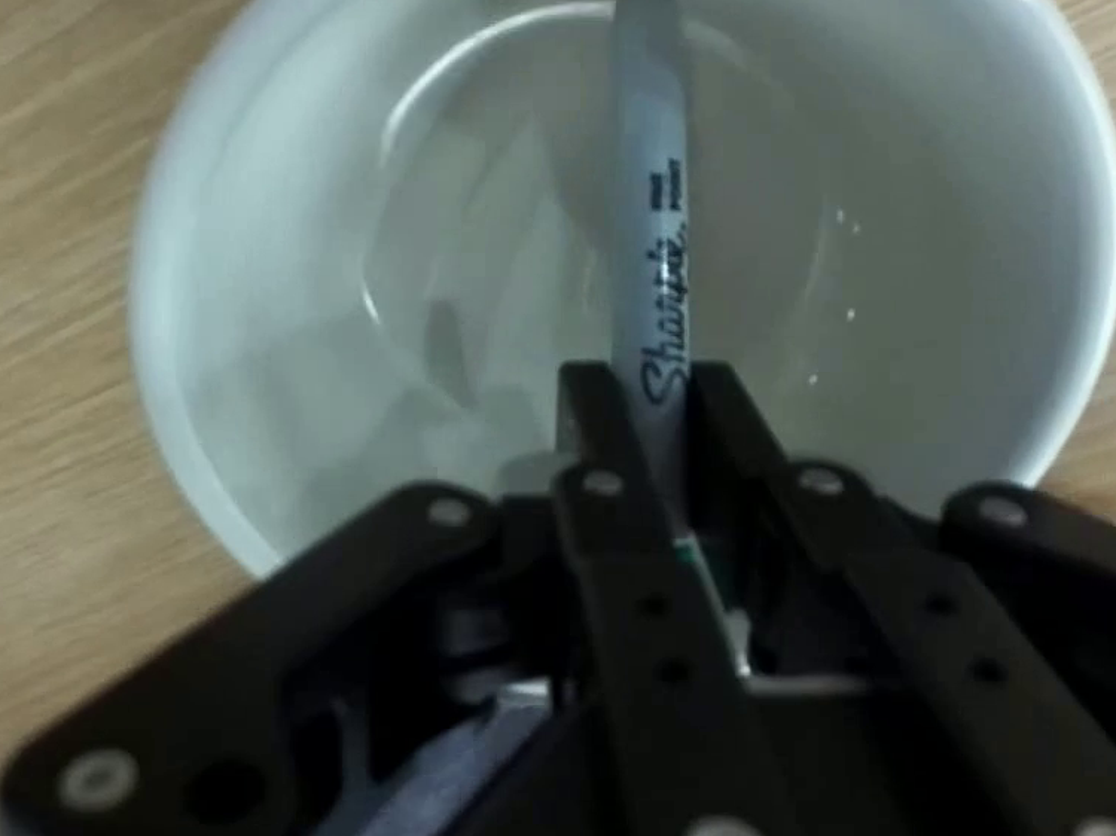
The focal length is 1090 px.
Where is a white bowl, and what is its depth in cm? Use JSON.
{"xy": [368, 243], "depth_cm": 19.0}
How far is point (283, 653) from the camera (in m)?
0.097
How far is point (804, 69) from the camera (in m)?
0.172
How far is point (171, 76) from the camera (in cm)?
18.8
